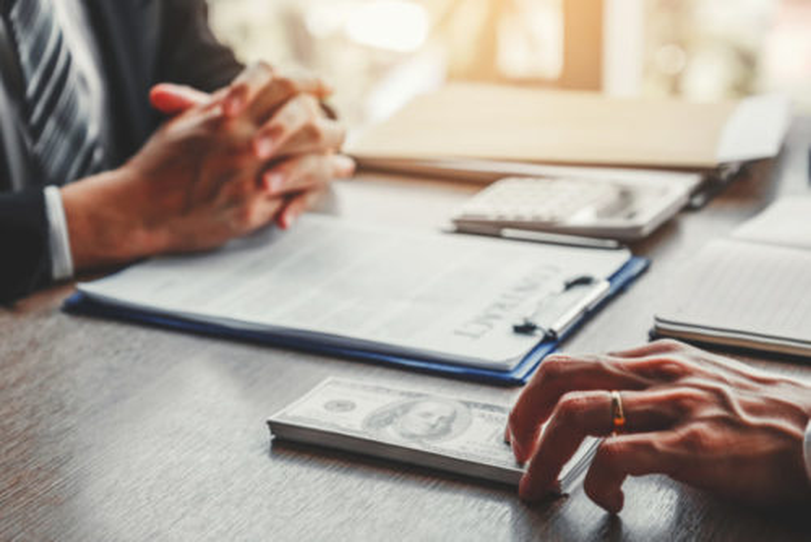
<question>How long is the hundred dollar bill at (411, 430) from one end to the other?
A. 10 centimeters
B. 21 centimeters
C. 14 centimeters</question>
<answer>C.</answer>
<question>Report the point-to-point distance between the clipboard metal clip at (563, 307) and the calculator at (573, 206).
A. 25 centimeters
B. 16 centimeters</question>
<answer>B.</answer>
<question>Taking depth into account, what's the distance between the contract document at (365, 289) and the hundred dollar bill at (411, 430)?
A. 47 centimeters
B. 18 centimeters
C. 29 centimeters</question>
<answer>B.</answer>
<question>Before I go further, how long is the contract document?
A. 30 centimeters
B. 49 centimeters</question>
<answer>A.</answer>
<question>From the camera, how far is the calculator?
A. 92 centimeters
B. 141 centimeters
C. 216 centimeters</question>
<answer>A.</answer>
